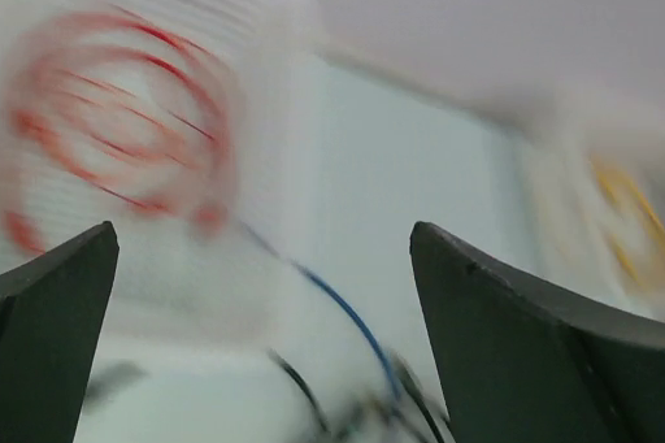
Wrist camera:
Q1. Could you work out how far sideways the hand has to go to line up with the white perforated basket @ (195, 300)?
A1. Left: 0.061m

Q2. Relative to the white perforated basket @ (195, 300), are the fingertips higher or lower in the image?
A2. Higher

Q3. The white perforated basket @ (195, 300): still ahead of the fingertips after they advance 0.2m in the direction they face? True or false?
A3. False

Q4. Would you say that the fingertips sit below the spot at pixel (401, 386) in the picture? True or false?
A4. False

